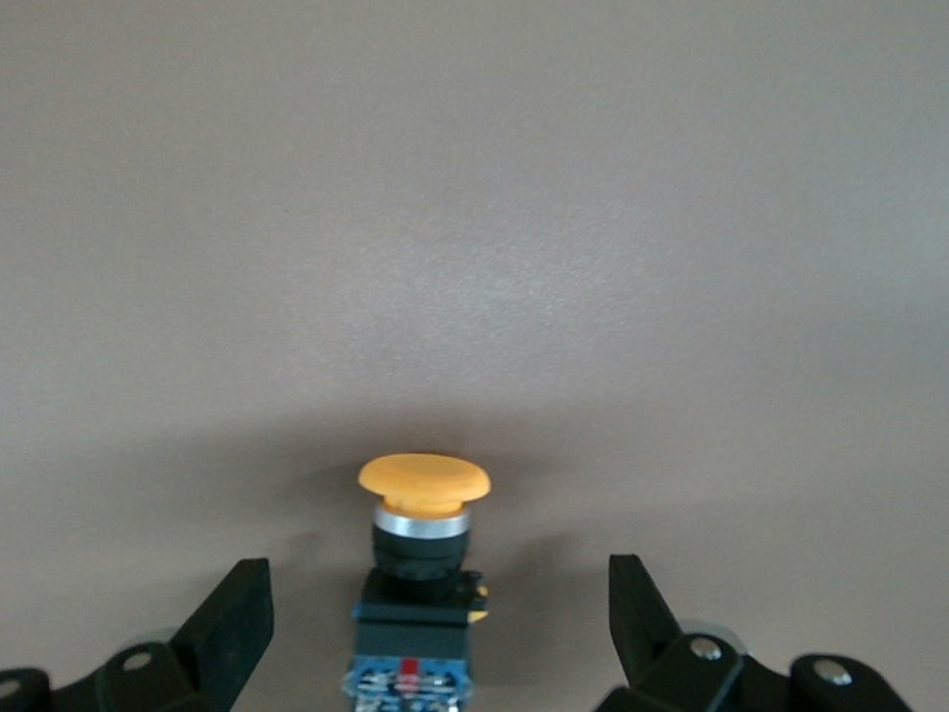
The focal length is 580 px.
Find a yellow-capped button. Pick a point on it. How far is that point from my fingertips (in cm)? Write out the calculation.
Where the fingertips would meet: at (439, 567), depth ≈ 16.4 cm
Yellow-capped button: at (420, 485), depth ≈ 16.4 cm
Ahead = object depth - fingertip depth = 16.4 - 16.4 = 0.0 cm
Right of the fingertips ≈ -0.6 cm
Down from the fingertips ≈ -2.3 cm
Straight-line distance = √(ahead² + right² + down²) = √(0.0² + (-0.6)² + (-2.3)²) = 2.4 cm
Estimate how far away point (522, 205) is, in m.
0.19
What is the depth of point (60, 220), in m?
0.18
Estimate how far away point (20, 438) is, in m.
0.18
